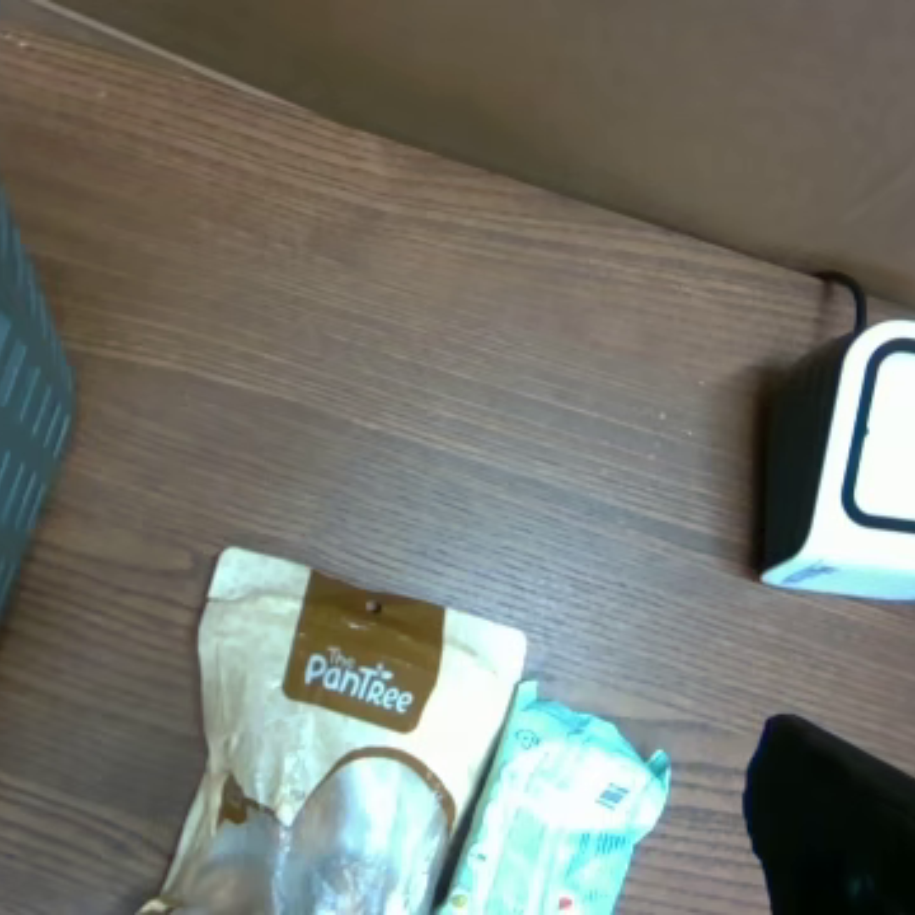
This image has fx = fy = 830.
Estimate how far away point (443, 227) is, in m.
0.454
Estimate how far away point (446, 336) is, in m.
0.440
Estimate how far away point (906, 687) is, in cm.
41.4
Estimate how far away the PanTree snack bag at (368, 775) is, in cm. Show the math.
True size: about 12.2 cm
Edge pixels: (207, 735), (469, 800)
Apparent size = sqrt((469 - 207)^2 + (800 - 735)^2) = 270 px
Distance = focal length * true size / apparent size = 830 * 12.2 / 270 = 37.5 cm
